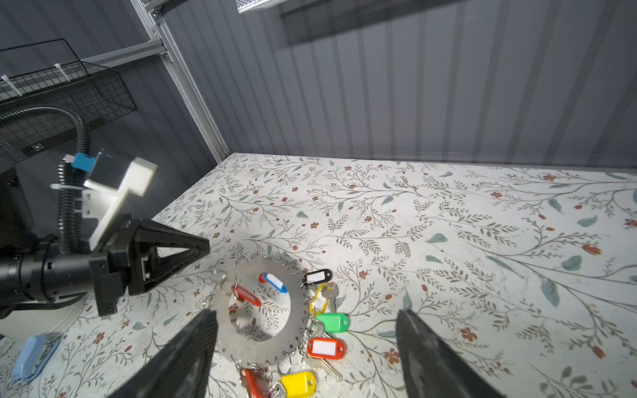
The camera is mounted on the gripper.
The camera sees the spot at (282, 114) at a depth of 66.8 centimeters.
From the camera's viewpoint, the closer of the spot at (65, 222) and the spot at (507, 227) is the spot at (65, 222).
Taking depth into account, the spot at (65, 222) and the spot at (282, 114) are 53.9 centimeters apart.
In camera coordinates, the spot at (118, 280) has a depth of 21.7 centimeters.
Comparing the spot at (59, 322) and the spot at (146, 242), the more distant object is the spot at (59, 322).
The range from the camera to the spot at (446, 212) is 39.2 centimeters.
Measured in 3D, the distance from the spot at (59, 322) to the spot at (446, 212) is 73.3 centimeters.
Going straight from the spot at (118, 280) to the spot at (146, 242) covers 4.0 centimeters.
